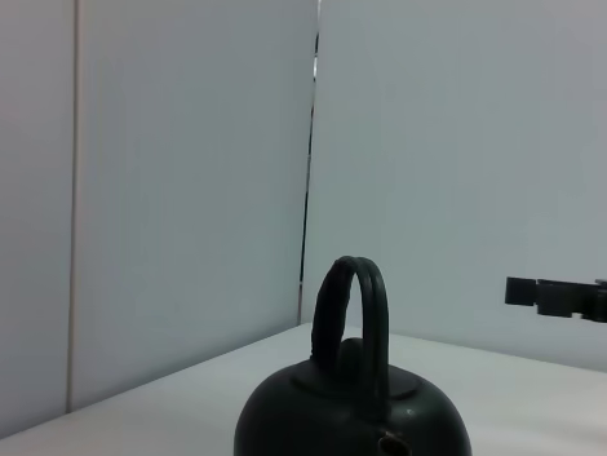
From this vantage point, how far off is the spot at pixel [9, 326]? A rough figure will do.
551 mm
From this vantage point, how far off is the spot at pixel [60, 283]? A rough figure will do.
592 mm
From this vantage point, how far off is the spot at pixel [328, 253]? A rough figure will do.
950 mm
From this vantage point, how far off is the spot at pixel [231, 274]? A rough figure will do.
814 mm
